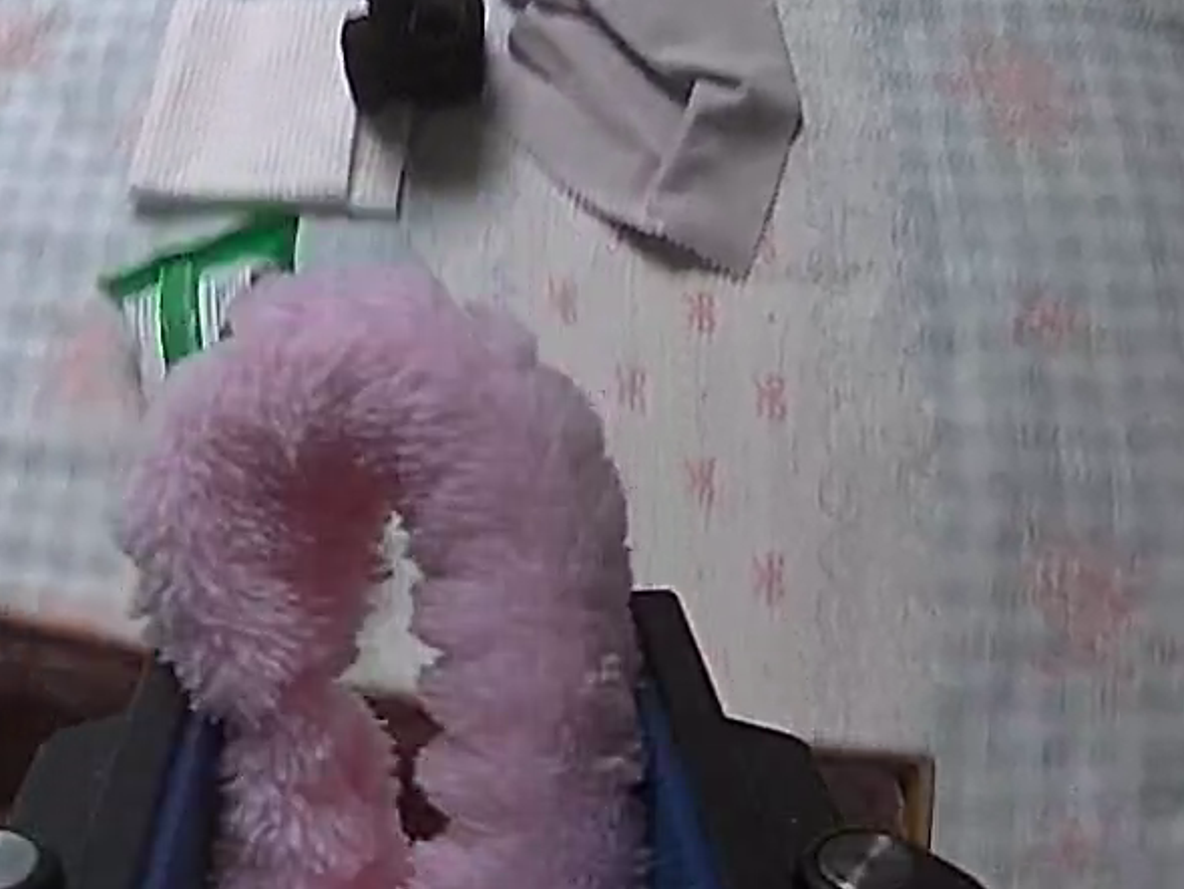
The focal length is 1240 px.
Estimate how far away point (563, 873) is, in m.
0.09
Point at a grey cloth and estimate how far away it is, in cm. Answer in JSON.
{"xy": [652, 91], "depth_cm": 44.7}
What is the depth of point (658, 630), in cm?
10.4
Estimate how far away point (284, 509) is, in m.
0.10
